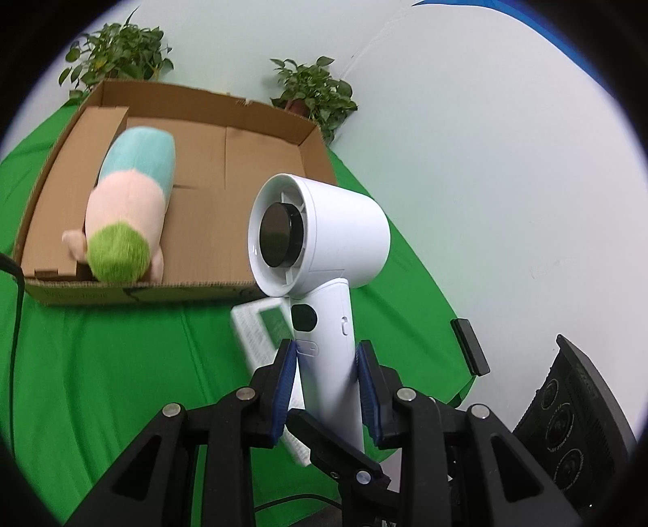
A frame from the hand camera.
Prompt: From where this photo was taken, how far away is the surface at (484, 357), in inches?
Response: about 20.5 inches

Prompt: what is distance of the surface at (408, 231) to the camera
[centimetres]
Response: about 73.1 centimetres

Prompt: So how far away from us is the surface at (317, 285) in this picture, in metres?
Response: about 0.112 metres

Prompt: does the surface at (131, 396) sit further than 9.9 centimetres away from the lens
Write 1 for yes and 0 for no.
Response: 1

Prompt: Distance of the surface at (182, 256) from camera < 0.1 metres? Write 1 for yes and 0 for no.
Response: 0

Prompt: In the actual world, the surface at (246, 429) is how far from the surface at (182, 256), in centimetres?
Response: about 27.1 centimetres

